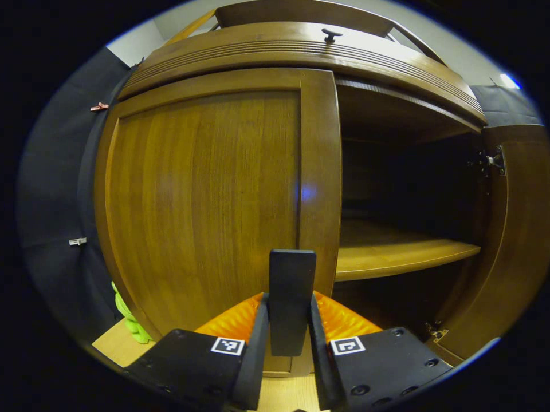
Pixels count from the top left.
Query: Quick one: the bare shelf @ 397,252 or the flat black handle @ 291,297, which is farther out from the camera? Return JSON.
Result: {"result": "bare shelf"}
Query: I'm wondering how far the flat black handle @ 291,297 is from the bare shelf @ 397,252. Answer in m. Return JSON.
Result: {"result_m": 0.155}
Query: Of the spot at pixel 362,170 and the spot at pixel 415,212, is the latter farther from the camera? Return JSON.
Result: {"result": false}
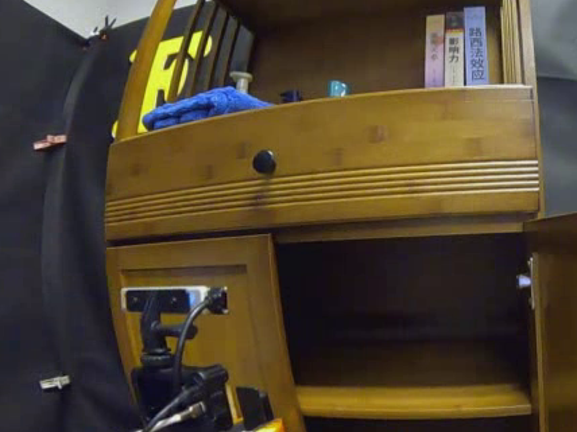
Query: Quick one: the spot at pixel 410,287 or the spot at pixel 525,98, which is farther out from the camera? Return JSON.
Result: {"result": "spot at pixel 410,287"}
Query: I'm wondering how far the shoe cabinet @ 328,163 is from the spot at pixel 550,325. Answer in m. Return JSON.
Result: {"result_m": 0.286}
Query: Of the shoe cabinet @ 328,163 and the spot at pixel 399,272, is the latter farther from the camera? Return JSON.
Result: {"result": true}
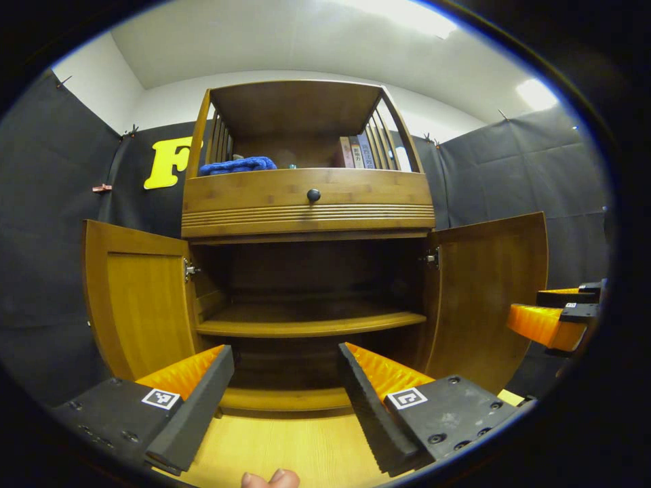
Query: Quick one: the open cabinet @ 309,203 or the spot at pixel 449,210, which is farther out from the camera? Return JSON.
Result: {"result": "spot at pixel 449,210"}
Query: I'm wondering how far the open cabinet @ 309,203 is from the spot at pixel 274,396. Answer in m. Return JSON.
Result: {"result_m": 0.612}
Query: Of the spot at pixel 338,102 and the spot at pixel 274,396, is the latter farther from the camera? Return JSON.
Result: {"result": false}
